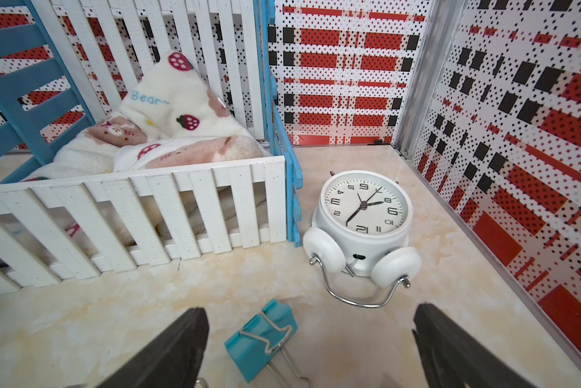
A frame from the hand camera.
Quick one: fingertip distance to the white alarm clock? Round it. -> 13 cm.
Self-check: in my camera frame, up or down to aim at the teal binder clip located at column 260, row 339? -> Down.
Should the TCP slide left or right to align with the teal binder clip located at column 260, row 339? -> Left.
gripper pushed 3 cm where it points... still short of the teal binder clip located at column 260, row 339? -> Yes.
